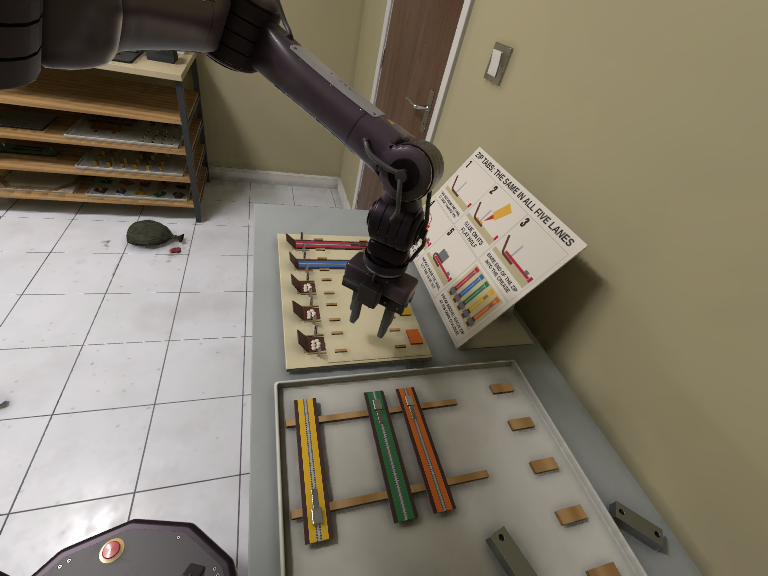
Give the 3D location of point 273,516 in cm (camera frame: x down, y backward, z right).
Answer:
(28.5, -44.4, -13.8)

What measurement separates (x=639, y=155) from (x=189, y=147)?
2.03 metres

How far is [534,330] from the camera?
832 mm

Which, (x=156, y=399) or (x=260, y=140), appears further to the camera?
(x=260, y=140)

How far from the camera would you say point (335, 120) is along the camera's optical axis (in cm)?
43.0

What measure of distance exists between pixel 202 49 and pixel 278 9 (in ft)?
0.36

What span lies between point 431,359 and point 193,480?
3.258 ft

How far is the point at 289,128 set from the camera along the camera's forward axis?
251.7 cm

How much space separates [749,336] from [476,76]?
0.92m

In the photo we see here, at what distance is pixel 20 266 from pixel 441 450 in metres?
2.14

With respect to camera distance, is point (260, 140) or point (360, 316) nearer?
point (360, 316)

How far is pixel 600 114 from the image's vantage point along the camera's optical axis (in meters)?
0.66

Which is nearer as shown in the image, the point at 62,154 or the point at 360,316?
the point at 360,316

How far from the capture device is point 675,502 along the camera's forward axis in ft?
1.80

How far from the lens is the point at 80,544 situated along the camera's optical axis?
80.3 cm

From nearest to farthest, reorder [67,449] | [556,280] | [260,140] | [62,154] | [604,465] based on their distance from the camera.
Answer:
1. [604,465]
2. [556,280]
3. [67,449]
4. [62,154]
5. [260,140]

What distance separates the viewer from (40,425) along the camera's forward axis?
3.912 ft

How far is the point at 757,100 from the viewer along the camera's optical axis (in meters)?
0.45

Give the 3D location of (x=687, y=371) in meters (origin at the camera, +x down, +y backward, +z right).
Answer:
(0.125, -0.532, 0.454)

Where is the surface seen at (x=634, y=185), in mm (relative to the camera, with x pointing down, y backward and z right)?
(-174, -604, 426)

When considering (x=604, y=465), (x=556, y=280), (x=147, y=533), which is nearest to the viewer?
(x=604, y=465)

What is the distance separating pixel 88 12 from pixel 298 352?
48.6 centimetres

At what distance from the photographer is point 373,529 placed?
0.45 metres
